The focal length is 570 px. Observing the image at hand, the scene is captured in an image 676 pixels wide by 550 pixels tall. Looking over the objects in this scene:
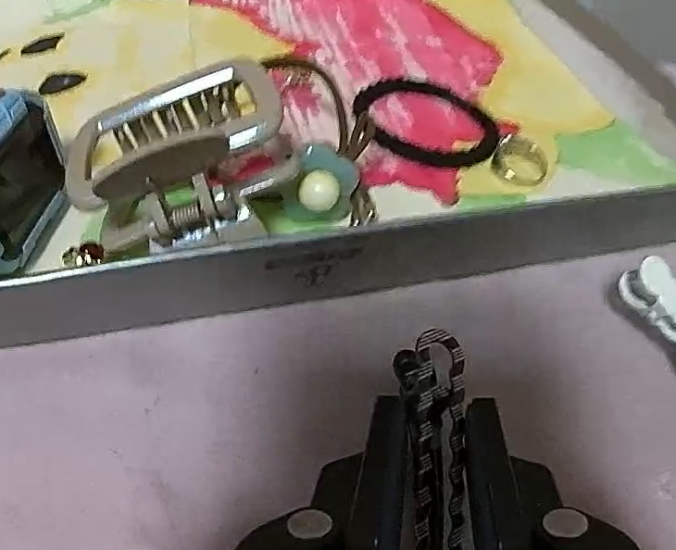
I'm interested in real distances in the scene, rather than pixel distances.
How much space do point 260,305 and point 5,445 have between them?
0.08 meters

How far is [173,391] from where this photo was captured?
0.14m

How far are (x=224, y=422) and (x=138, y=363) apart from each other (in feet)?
0.09

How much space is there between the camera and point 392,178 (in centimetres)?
19.0

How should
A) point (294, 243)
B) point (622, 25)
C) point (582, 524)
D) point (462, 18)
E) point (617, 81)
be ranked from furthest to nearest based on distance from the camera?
point (622, 25) > point (462, 18) > point (617, 81) > point (294, 243) > point (582, 524)

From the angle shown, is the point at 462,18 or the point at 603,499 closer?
the point at 603,499

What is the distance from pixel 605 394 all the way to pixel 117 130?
157mm

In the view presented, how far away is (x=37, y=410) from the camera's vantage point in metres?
0.13

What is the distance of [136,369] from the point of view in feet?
0.46

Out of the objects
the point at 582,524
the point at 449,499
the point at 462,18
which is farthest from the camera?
the point at 462,18

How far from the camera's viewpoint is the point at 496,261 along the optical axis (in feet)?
0.53

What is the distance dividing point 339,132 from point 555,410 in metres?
0.12

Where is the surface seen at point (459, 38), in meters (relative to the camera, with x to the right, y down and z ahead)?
(0.060, -0.122, 0.271)

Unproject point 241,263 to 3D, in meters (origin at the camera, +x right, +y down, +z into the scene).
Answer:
(-0.022, -0.003, 0.129)

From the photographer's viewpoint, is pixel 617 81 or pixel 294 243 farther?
pixel 617 81

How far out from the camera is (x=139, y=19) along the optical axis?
0.842 ft

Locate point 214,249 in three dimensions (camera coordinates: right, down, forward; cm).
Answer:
(-2.7, -0.5, 12.3)

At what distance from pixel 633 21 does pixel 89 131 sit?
145.4 cm

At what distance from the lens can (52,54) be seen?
233 millimetres

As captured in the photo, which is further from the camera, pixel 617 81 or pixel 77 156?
pixel 617 81

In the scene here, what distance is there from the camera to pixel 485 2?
0.30 metres

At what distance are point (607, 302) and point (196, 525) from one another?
13.7cm

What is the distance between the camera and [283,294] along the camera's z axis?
0.483 feet
